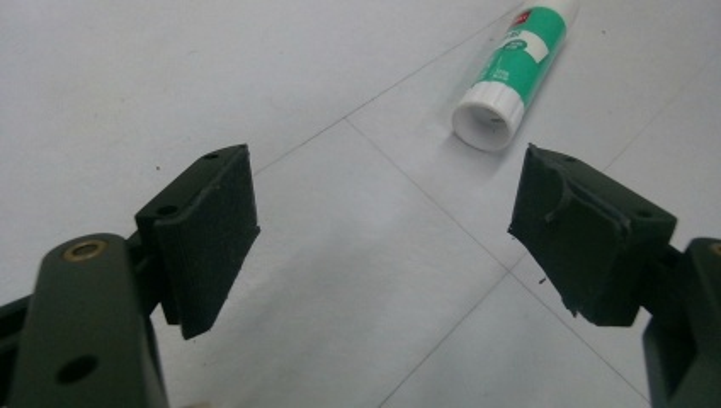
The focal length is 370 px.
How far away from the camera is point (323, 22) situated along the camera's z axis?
194 millimetres

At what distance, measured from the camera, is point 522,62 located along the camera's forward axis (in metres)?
0.15

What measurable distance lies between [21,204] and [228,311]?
9.2 centimetres

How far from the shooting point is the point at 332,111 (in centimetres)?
16.6

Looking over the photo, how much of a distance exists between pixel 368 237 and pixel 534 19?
121 millimetres

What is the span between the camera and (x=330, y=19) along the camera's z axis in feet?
0.64

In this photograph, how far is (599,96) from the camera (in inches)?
6.91

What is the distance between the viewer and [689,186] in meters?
0.15

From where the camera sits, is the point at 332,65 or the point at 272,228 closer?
the point at 272,228

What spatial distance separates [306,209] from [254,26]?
112 millimetres

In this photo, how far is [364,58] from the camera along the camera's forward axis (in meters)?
0.18

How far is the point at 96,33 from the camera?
0.18m

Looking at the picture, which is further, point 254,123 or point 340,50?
point 340,50

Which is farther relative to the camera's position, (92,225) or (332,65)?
(332,65)

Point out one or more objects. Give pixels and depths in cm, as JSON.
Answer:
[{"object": "glue stick", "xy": [509, 77], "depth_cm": 14.5}]

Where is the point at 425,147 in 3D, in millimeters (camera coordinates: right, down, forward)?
(28, -25, 159)

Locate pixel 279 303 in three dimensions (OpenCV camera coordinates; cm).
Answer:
(-2.8, 3.4, 12.6)

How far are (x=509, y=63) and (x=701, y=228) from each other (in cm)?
10.1
